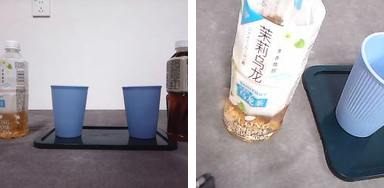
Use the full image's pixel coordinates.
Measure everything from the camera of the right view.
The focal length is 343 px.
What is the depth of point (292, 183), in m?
0.356
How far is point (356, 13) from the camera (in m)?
0.560
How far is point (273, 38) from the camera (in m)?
0.247
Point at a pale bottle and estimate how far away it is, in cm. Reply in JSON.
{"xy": [270, 45], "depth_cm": 25.3}
